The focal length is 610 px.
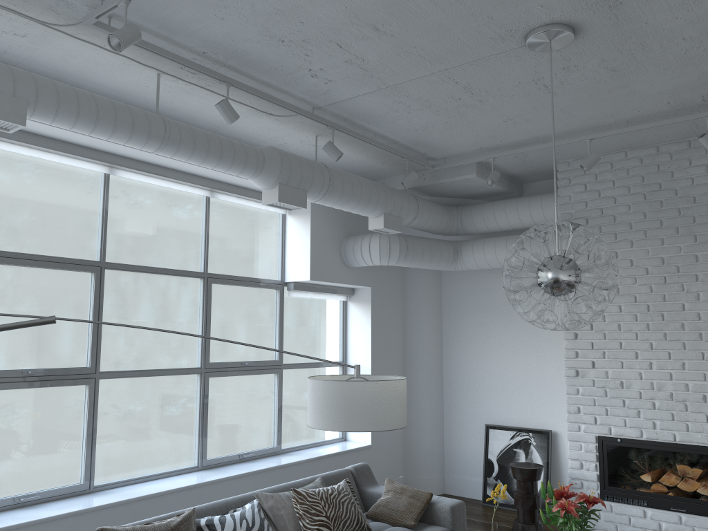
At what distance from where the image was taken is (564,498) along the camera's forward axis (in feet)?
9.43

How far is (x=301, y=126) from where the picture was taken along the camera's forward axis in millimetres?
4637

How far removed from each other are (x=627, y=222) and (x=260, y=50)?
3370 mm

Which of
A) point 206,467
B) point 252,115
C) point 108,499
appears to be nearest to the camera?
point 108,499

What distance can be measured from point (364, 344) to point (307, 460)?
139cm

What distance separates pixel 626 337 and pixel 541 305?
2.18 m

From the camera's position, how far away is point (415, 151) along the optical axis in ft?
17.2

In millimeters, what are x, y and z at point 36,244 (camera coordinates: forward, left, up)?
(19358, 10030, 666)

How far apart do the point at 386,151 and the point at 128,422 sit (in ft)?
61.6

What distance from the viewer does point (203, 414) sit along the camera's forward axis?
16.1 feet

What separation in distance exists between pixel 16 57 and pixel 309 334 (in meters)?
25.1

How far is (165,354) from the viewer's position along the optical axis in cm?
2249

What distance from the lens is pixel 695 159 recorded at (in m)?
4.81

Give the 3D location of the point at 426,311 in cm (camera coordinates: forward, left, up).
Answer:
(667, -79, -50)

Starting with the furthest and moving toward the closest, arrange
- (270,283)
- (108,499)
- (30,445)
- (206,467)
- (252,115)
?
(30,445)
(270,283)
(206,467)
(252,115)
(108,499)

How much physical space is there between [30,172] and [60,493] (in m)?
17.3

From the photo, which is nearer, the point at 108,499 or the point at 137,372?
the point at 108,499

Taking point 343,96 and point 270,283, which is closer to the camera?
point 343,96

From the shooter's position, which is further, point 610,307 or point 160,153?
point 610,307

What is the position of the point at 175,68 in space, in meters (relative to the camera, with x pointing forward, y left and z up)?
(3.64, 1.06, 1.17)

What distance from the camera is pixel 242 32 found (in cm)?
321

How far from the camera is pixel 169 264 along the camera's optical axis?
76.4 feet

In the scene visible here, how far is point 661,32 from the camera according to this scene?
3.19 m
